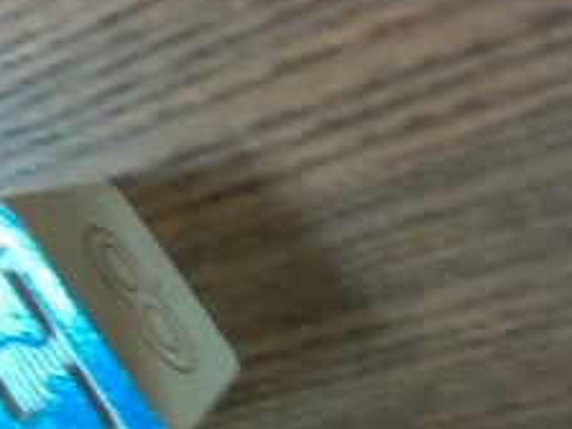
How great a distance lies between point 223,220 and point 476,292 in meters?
0.03

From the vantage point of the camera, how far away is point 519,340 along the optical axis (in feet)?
0.32

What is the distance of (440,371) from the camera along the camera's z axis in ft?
0.33

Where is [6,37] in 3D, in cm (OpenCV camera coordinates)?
(-3.6, -2.3, 10.5)

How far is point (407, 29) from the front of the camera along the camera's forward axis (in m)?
0.10

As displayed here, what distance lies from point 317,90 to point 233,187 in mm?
15

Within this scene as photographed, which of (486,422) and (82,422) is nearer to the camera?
(82,422)

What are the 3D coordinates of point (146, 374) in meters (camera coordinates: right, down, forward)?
(-0.013, 0.015, 0.078)

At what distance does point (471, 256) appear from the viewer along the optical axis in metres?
0.10

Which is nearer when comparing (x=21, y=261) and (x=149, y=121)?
(x=21, y=261)

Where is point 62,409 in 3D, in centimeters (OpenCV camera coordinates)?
(-2.1, 1.9, 7.6)

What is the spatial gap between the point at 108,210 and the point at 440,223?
0.04 m

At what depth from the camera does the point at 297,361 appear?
103 millimetres

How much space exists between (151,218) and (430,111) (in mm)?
35

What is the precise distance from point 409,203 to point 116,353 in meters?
0.04

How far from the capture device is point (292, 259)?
0.333 ft

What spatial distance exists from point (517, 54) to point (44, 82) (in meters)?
0.06

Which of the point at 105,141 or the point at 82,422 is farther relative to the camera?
the point at 105,141

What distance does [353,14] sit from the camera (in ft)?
0.32

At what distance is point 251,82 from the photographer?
0.329 ft

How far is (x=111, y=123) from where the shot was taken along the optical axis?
104 millimetres
